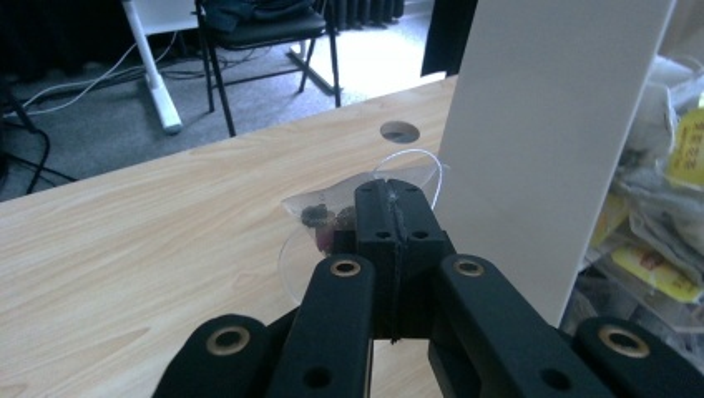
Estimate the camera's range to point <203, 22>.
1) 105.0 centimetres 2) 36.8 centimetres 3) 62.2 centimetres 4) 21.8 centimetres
1
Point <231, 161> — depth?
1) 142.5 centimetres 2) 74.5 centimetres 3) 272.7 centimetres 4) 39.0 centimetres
4
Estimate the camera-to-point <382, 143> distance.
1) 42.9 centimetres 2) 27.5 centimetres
1
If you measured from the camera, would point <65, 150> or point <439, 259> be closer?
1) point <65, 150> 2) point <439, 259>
2
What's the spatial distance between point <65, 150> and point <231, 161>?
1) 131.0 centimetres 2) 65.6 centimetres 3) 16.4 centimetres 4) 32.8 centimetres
1
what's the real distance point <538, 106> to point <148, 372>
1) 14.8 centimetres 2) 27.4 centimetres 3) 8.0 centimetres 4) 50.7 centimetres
2
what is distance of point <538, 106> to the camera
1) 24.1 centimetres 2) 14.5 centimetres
2
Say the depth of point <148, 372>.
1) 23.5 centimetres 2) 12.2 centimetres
1
